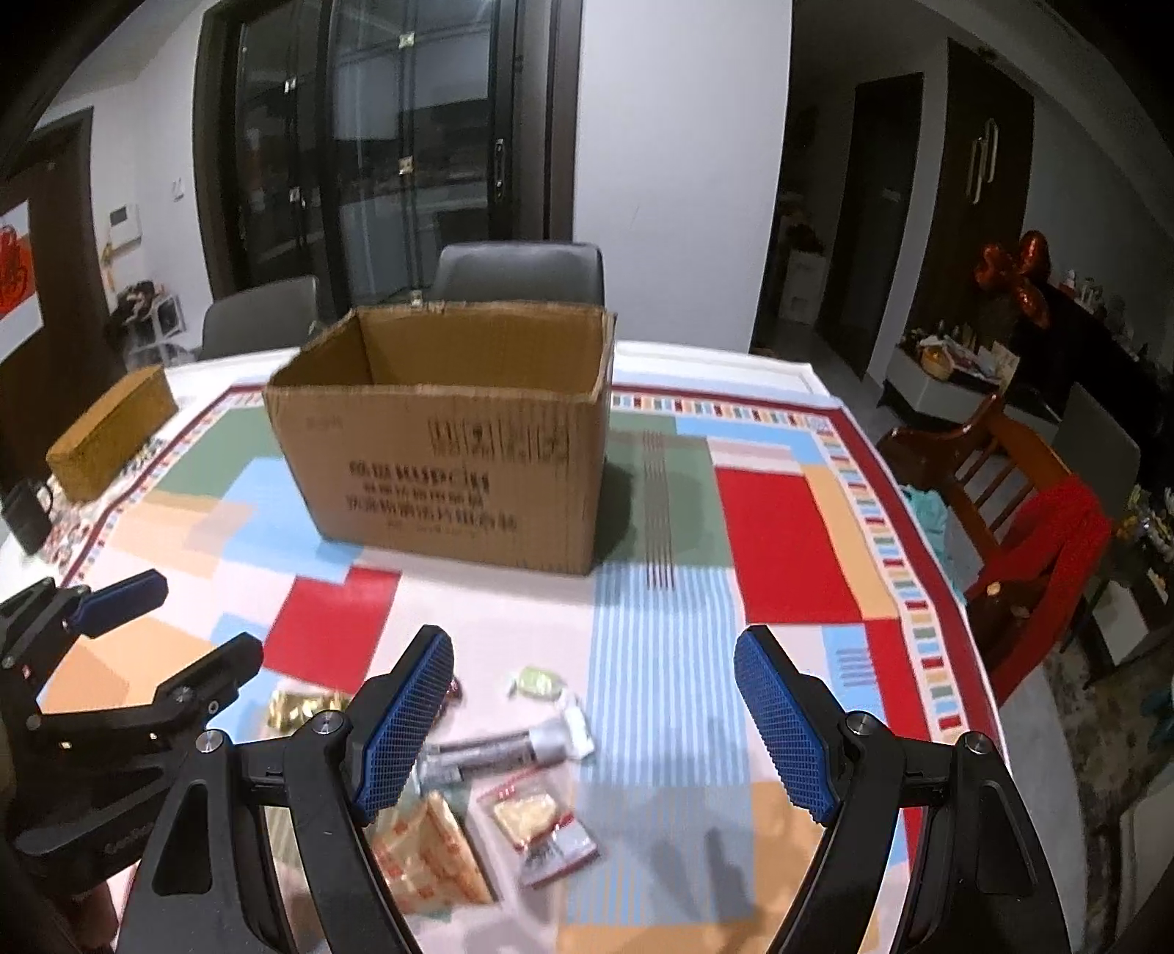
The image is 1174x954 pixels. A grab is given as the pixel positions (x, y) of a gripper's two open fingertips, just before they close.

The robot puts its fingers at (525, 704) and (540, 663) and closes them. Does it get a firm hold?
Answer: Yes

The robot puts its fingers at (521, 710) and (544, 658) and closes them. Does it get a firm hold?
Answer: Yes

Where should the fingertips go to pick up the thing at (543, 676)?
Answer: [[527, 706], [545, 663]]

